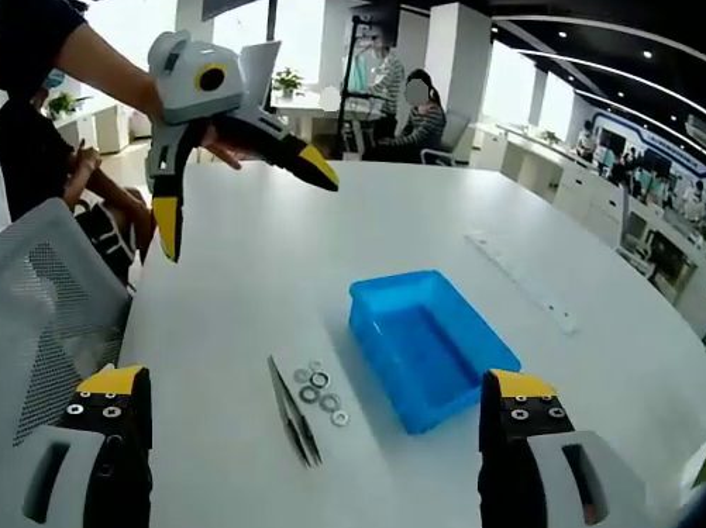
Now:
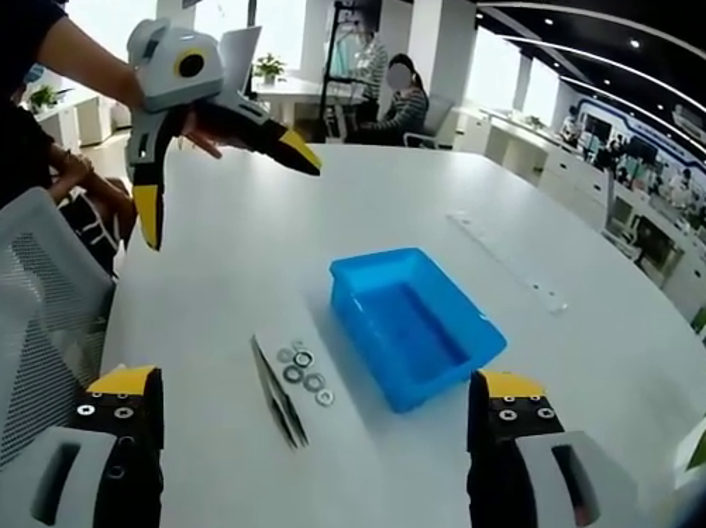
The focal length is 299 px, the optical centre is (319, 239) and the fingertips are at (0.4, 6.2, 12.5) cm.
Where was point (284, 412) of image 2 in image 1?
[299, 431]
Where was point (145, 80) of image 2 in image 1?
[166, 93]
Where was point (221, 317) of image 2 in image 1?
[239, 334]
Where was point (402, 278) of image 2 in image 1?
[420, 300]
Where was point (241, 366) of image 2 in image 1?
[257, 383]
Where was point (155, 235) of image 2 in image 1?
[174, 248]
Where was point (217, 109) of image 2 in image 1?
[237, 122]
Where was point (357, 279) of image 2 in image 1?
[375, 301]
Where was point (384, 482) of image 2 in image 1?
[396, 501]
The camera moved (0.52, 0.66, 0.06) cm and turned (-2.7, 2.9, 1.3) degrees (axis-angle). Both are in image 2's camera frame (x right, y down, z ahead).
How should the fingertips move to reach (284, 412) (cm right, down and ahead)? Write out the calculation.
Same point in image 1: (299, 431)
Lens distortion: too large to triangulate
Estimated depth ≈ 21.7 cm
Right of the camera ≈ -2.8 cm
Down from the camera ≈ 14.3 cm
From the fingertips = (right, down, depth) − fingertips = (-2.8, 14.3, 21.7) − (0.4, 6.2, 12.5) = (-3.2, 8.1, 9.2) cm
Between the fingers? no
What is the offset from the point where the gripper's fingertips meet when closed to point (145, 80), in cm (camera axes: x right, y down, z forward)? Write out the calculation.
Same point in image 1: (166, 93)
Lens distortion: too large to triangulate
Estimated depth ≈ 18.8 cm
Right of the camera ≈ -14.1 cm
Down from the camera ≈ -13.0 cm
From the fingertips = (right, down, depth) − fingertips = (-14.1, -13.0, 18.8) − (0.4, 6.2, 12.5) = (-14.5, -19.2, 6.3) cm
Between the fingers? no
